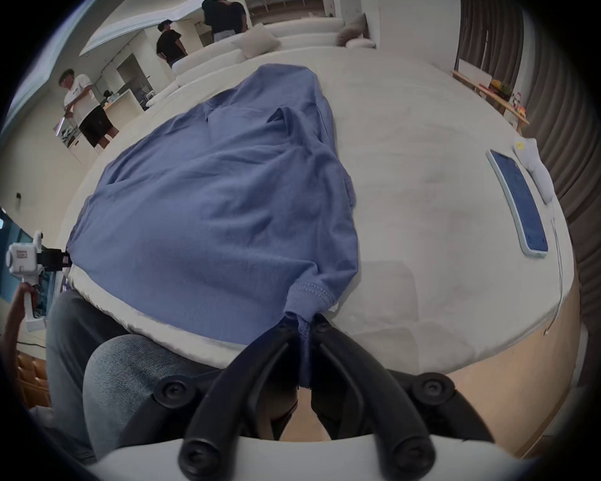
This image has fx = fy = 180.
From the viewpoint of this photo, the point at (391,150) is 0.146 metres away.
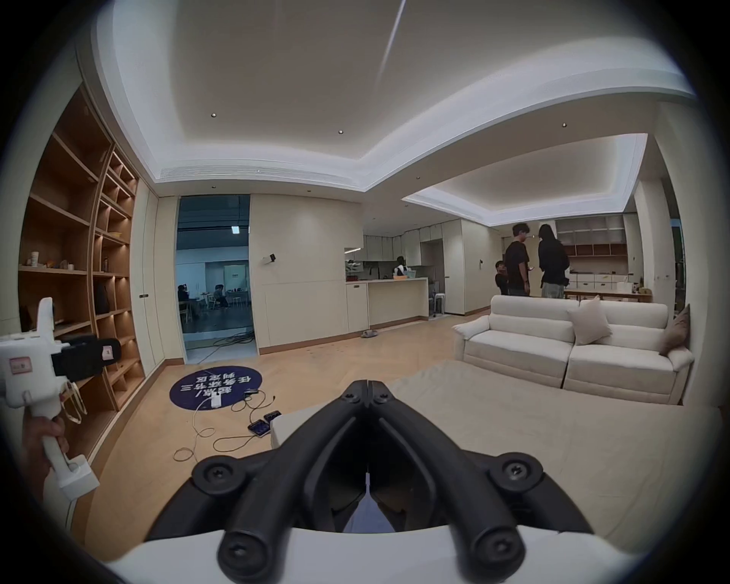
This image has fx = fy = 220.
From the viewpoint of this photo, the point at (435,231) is 5.476 metres away.
